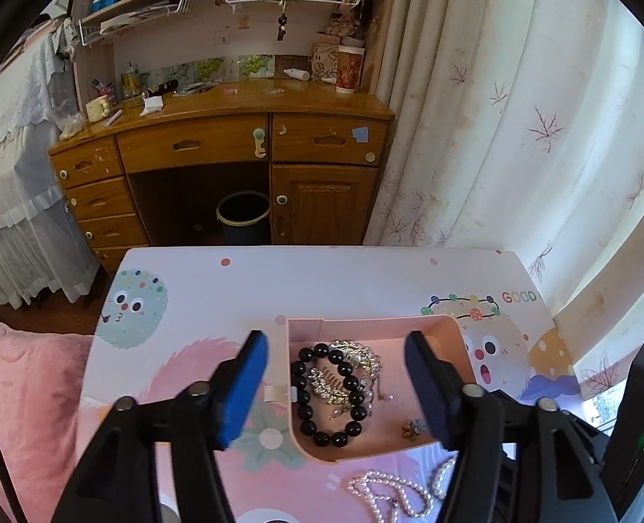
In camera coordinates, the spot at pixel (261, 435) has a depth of 207 mm.
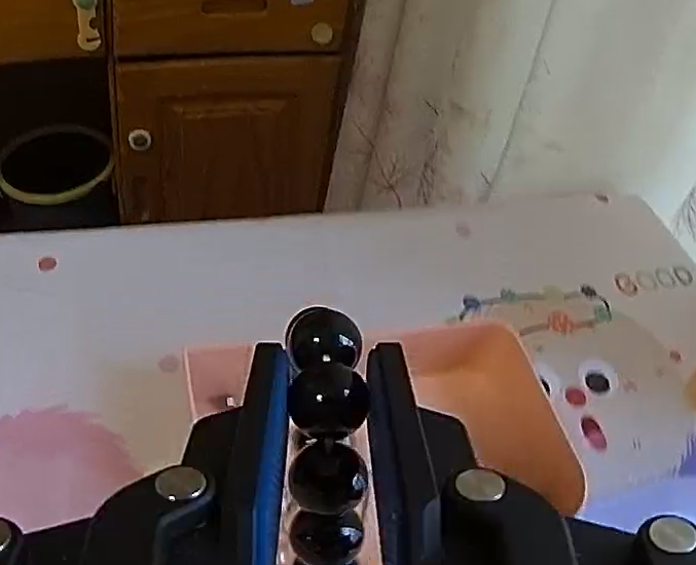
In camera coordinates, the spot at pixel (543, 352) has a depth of 391 mm.
